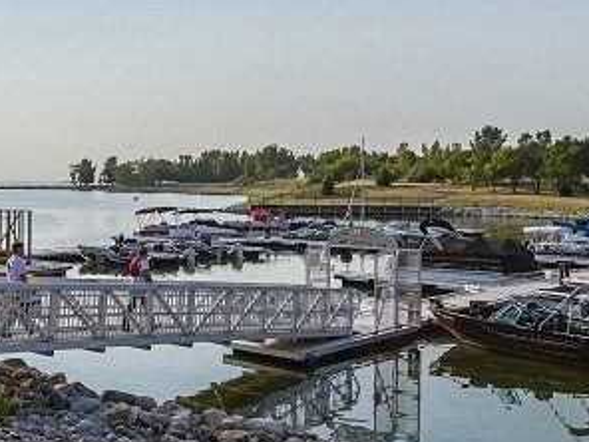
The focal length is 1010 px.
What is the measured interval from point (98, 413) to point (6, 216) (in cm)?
3298

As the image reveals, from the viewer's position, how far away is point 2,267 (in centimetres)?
3947

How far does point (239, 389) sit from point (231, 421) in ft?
22.7

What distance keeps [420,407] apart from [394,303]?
7.23m

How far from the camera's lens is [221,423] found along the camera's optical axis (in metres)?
16.2

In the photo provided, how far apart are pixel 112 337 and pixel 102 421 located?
599 centimetres

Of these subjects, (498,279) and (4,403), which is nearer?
(4,403)

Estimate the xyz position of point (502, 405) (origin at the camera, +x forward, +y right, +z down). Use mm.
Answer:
(23309, 4581, 4115)

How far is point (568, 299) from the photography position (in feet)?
99.1

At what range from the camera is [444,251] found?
50.6m

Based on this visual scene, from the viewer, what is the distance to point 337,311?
27283 millimetres

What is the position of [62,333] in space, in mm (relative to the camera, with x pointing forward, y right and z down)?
(19736, -4633, 2252)

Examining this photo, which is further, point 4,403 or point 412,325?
point 412,325

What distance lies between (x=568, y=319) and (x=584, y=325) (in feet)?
1.48

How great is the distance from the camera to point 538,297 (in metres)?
32.1

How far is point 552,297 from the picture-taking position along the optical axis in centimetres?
3269

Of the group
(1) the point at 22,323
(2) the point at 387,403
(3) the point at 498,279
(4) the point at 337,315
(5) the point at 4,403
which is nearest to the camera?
(5) the point at 4,403

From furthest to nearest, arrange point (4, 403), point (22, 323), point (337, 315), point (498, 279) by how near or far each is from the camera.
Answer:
point (498, 279)
point (337, 315)
point (22, 323)
point (4, 403)

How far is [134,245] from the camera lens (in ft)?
188

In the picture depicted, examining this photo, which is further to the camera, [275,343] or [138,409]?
[275,343]

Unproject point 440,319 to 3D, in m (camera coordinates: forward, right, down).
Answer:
(30.00, 4.17, 2.86)

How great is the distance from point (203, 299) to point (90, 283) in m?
3.95

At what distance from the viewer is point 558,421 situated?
21964mm
